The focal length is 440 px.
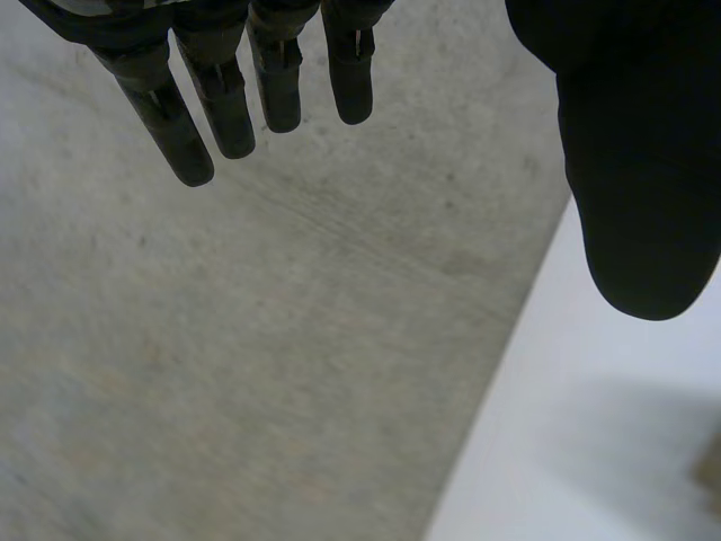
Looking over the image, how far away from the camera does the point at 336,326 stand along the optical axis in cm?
57.2

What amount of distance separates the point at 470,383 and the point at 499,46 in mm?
488

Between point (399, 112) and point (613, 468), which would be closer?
point (613, 468)

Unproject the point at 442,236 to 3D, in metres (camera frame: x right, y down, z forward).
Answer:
(0.109, -0.052, 0.602)

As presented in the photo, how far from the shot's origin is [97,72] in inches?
22.85

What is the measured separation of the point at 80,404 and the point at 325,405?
11.59 inches

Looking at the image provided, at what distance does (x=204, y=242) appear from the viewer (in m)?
0.57

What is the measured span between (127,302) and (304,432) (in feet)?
0.90

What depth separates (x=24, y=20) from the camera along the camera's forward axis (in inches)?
22.73

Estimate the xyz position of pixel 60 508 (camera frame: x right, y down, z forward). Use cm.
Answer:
(-35.2, 27.4, 51.2)

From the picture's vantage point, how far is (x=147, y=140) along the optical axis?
57.5 cm

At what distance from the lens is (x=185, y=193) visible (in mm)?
574

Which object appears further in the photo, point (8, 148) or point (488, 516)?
point (8, 148)

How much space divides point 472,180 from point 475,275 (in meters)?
0.13

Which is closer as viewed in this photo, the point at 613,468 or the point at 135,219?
the point at 613,468

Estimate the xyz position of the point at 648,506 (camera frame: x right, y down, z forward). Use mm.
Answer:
(198, 161, 303)

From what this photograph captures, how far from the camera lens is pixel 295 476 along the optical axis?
1.782ft

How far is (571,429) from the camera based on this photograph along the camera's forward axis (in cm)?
38.9

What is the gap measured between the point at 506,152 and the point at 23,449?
0.72 m

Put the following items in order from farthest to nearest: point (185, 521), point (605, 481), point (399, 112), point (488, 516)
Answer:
point (399, 112), point (185, 521), point (488, 516), point (605, 481)

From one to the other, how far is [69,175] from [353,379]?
44.8 centimetres

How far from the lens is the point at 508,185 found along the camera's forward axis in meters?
0.62

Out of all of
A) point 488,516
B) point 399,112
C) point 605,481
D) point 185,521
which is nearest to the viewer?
point 605,481
